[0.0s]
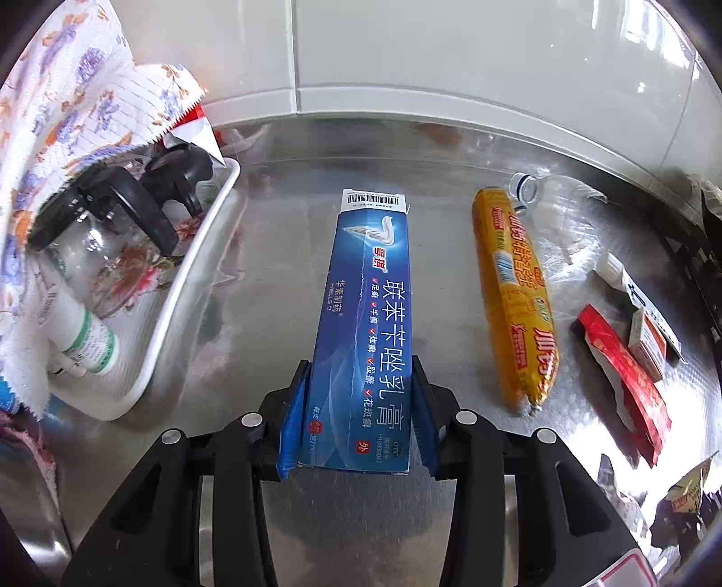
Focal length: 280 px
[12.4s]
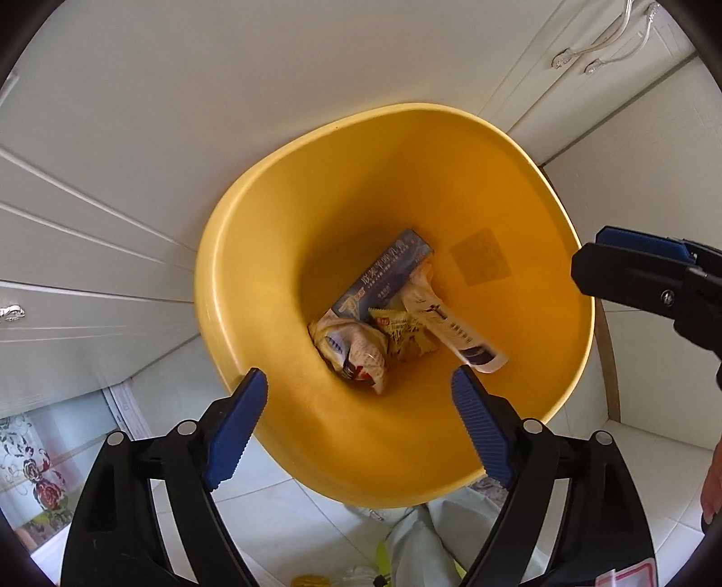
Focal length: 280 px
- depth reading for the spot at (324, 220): 0.234 meters.
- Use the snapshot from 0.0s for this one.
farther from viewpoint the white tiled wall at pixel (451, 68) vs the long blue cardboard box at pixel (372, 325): The white tiled wall.
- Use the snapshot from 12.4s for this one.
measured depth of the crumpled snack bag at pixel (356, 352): 0.285 meters.
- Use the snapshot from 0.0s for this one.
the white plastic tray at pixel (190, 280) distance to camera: 0.171 meters.
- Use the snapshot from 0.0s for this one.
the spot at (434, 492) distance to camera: 0.105 meters.
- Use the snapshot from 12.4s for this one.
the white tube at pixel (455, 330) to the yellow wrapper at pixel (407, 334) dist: 0.061 meters.
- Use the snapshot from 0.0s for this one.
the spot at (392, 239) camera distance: 0.140 meters.
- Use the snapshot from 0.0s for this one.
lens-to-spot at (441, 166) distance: 0.269 meters.
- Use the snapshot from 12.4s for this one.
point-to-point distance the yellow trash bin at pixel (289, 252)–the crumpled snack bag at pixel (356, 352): 0.124 meters.
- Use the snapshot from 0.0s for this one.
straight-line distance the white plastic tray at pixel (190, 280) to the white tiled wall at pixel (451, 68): 0.298 meters.
